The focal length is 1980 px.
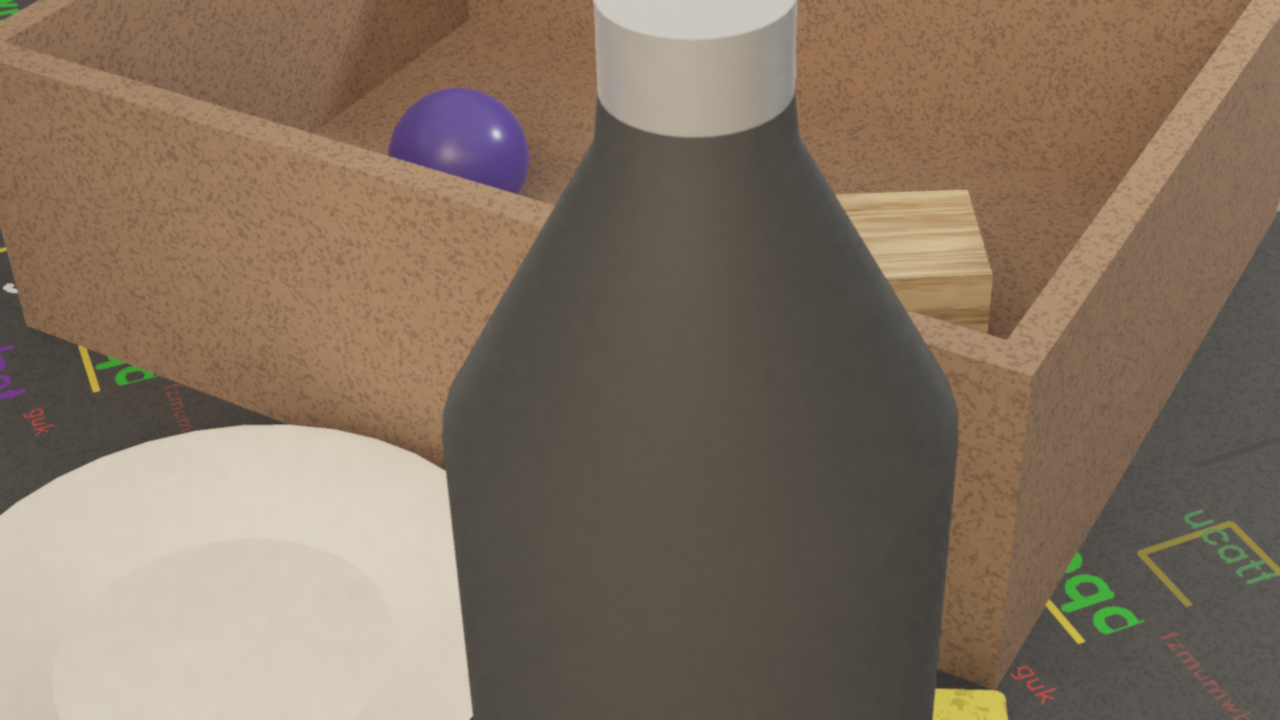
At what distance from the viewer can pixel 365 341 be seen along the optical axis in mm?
664

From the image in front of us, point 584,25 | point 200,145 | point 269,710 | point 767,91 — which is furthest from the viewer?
point 584,25

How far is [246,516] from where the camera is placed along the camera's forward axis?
661 millimetres

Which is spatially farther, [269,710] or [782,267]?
[269,710]

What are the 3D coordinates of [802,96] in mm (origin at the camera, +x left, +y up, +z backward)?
(-72, 117, -878)

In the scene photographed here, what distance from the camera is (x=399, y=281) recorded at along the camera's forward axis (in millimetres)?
638

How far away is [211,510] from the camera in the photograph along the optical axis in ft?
2.171

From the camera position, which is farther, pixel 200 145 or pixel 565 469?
pixel 200 145

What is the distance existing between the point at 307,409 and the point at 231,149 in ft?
0.340

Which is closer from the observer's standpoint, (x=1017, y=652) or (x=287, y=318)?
(x=1017, y=652)

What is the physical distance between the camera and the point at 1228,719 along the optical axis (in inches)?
23.12

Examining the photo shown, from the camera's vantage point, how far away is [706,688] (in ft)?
1.035

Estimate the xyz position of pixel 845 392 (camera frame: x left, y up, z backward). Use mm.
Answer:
(-32, -5, -305)

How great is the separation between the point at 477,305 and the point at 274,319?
9.5cm

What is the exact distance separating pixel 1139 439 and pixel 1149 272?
0.087 metres

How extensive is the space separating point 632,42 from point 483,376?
68 mm

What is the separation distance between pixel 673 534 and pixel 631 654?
24 mm

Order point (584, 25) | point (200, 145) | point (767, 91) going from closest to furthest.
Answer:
point (767, 91) < point (200, 145) < point (584, 25)

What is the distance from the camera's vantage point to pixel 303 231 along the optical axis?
650 mm

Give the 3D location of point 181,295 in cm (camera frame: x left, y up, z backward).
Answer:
(16.3, 2.3, -70.3)

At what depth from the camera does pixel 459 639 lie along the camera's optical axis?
603 mm

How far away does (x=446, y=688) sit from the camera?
58.5 cm

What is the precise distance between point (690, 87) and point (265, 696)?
36.7 cm
